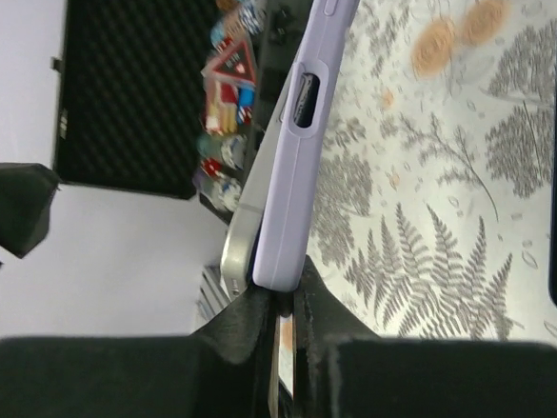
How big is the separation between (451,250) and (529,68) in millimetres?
110

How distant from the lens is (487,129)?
0.23 m

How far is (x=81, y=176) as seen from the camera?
607 millimetres

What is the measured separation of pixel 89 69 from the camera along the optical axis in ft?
1.92

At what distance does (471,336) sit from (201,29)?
1.832 ft

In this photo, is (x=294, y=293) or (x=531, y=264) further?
(x=531, y=264)

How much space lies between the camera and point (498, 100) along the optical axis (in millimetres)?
229

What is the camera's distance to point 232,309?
0.09 m

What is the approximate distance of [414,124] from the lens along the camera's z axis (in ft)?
0.95

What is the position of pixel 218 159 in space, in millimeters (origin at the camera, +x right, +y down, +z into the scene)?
(-74, -61, 513)

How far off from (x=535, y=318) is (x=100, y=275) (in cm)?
67.0

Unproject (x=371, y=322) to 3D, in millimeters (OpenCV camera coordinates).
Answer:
(72, 87, 314)

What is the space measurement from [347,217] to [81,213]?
49.2cm

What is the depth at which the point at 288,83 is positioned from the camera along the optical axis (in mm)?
124

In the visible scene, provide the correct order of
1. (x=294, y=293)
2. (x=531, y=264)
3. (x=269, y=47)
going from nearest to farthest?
1. (x=294, y=293)
2. (x=531, y=264)
3. (x=269, y=47)

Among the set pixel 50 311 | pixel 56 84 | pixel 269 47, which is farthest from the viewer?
pixel 50 311

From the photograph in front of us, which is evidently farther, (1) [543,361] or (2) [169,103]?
(2) [169,103]

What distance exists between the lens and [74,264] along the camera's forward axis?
27.05 inches

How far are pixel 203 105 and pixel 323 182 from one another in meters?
0.31

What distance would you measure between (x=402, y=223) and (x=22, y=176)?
0.23m

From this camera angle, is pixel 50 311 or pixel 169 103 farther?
pixel 50 311

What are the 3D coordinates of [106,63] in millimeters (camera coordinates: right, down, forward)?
(-244, -207, 589)

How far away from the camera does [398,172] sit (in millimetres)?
301
